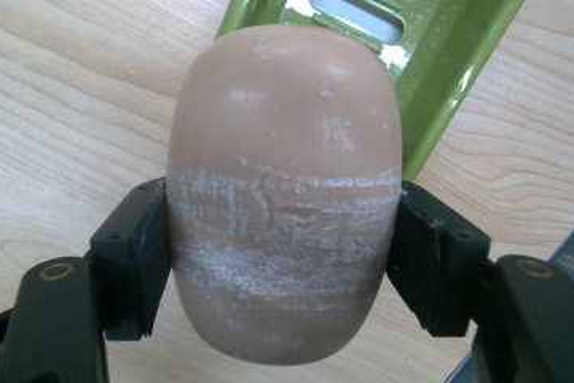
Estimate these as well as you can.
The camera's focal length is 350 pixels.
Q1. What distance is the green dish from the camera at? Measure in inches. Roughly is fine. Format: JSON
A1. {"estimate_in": 6}

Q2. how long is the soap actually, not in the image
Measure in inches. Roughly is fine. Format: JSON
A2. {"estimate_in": 3}

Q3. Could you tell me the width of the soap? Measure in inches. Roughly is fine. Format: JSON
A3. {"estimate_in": 2}

